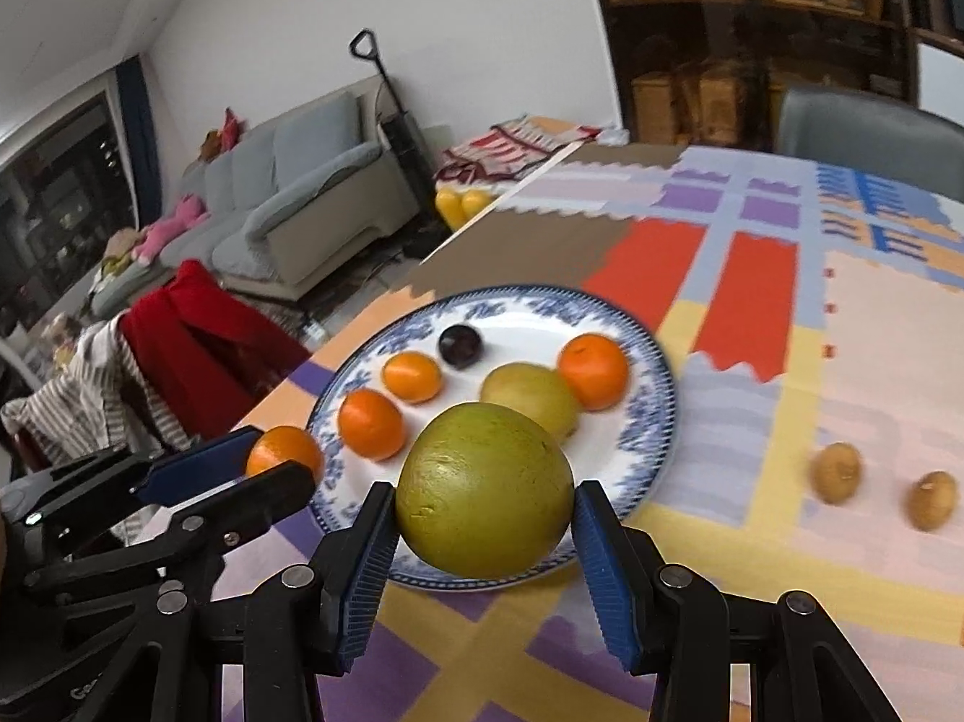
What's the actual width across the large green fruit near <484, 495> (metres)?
Looks like 0.043 m.
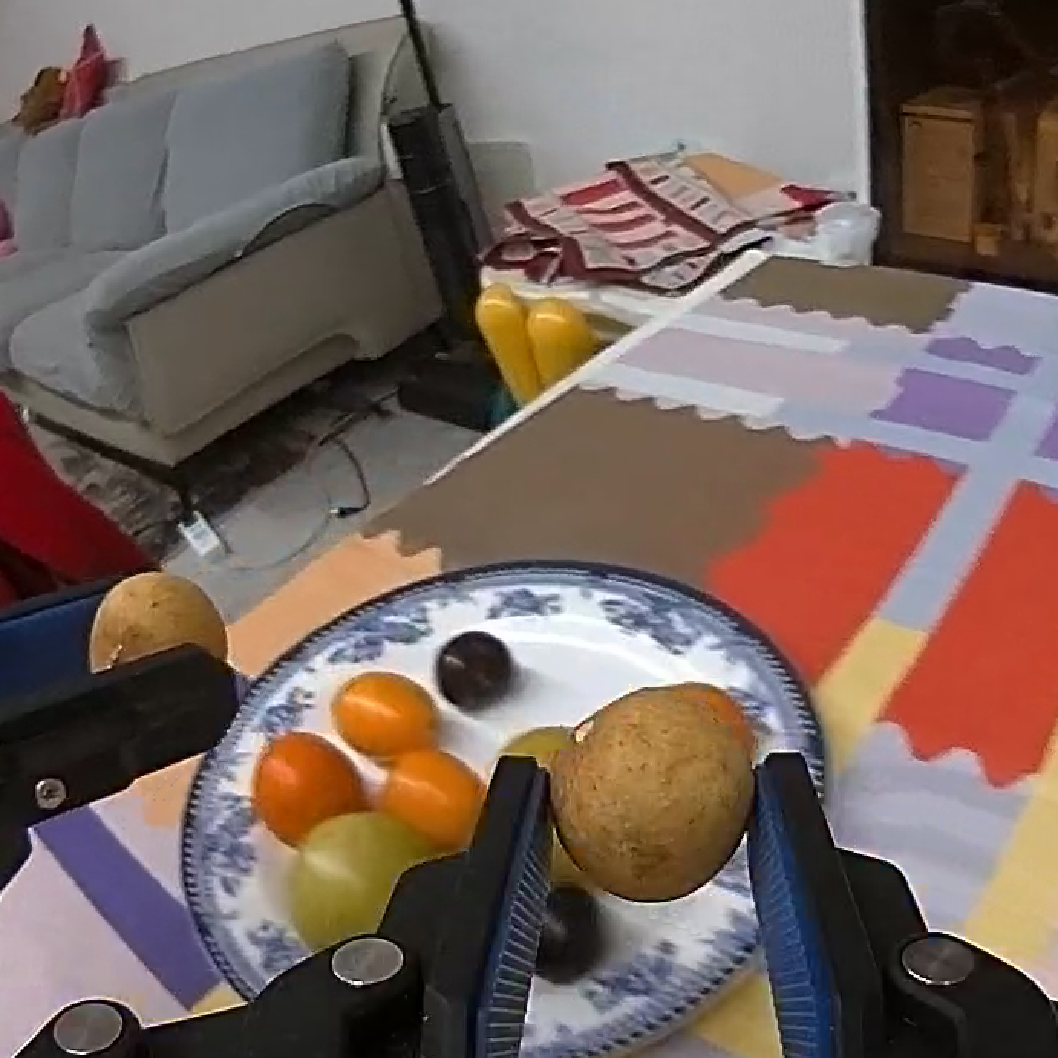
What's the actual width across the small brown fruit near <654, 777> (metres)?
Looks like 0.024 m.
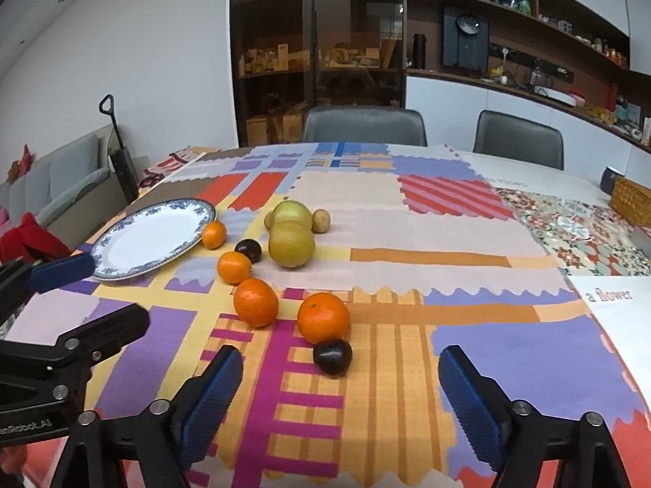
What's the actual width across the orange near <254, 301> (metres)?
Looks like 0.040 m.
